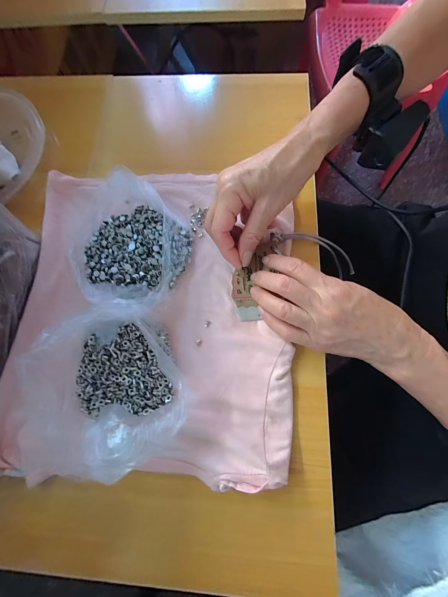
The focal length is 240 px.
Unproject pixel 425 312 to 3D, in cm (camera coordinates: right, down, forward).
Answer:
(26.0, 1.7, 30.3)

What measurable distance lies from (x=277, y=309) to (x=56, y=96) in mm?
457

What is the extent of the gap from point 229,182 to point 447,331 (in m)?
0.314

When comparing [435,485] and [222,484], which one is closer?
[222,484]

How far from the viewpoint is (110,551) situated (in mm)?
201

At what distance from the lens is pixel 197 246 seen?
272 mm

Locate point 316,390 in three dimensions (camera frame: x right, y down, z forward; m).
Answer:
(0.089, 0.089, 0.227)

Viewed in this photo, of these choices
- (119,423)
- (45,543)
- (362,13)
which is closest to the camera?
(119,423)

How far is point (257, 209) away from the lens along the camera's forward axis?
0.717 ft

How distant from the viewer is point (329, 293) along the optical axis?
0.202 metres

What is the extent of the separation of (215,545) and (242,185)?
12.16 inches

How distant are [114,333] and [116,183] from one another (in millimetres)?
163

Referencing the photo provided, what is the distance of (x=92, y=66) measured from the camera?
84.0 cm

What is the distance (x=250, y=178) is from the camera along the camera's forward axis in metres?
0.205

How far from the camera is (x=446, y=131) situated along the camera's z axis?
854 millimetres

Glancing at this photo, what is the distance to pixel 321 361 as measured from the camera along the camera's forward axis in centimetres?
23.1

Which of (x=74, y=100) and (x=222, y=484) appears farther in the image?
(x=74, y=100)

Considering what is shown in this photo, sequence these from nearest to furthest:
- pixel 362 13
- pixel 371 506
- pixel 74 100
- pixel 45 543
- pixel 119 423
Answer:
1. pixel 119 423
2. pixel 45 543
3. pixel 371 506
4. pixel 74 100
5. pixel 362 13

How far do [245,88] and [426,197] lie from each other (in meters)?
0.849

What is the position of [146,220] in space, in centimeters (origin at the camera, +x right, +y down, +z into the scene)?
(-9.0, -9.0, 27.1)

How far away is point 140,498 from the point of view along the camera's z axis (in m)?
0.215

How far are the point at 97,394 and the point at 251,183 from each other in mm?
242
